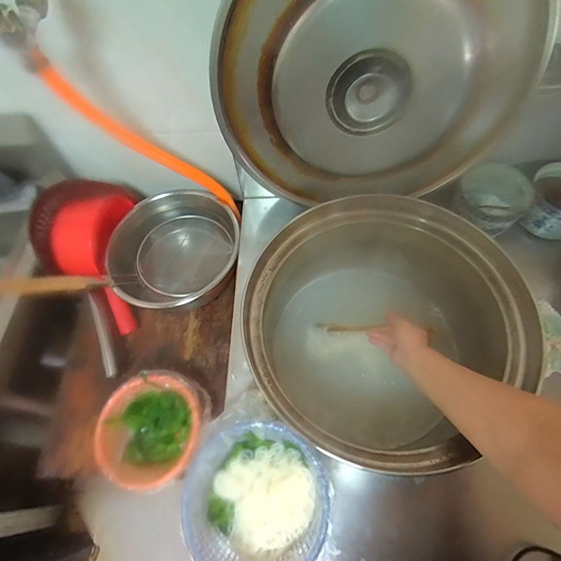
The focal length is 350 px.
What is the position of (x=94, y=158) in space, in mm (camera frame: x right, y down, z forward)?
(-424, -278, 796)

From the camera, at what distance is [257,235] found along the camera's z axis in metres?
0.69

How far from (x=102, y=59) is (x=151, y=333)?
0.52 metres

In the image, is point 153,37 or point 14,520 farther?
point 14,520

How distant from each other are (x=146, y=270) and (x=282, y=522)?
54.2 cm

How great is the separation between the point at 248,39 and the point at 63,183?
0.52m

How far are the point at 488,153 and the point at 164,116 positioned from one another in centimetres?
59.5

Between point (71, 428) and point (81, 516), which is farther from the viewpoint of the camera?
point (81, 516)

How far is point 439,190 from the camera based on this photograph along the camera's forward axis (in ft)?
2.28

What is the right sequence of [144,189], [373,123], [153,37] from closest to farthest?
[373,123], [153,37], [144,189]

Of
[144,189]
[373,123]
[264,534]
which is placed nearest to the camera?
[264,534]

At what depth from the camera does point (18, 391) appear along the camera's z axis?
1.00 m

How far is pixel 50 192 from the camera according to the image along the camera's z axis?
28.93 inches

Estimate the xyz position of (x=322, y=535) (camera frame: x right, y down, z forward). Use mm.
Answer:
(50, 305, 417)

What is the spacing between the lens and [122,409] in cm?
63.0

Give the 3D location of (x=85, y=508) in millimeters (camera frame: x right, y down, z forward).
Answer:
(-676, 794, 1213)

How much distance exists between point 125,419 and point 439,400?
549 millimetres

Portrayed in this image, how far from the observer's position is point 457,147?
614 millimetres

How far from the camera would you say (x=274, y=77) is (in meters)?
0.52

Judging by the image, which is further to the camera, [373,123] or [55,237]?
[55,237]

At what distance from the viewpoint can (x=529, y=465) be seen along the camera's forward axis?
33.5cm

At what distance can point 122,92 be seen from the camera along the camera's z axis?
2.103ft

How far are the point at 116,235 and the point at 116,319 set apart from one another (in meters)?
0.18
